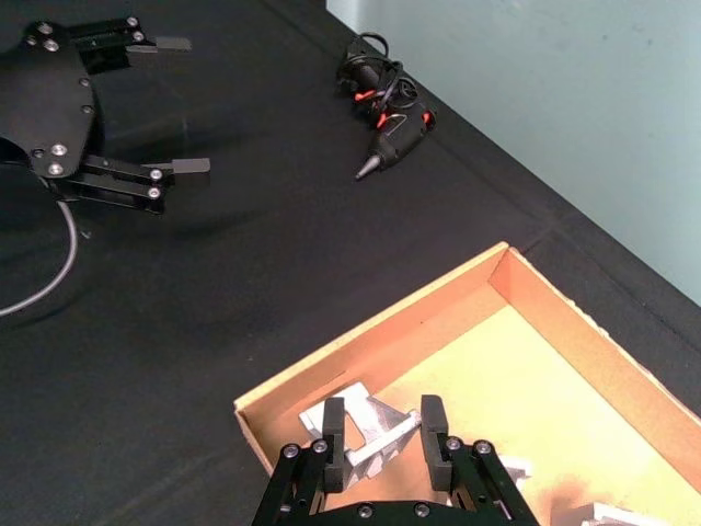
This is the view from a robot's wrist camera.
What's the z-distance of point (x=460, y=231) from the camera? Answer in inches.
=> 13.7
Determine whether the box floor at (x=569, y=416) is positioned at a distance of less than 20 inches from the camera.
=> yes
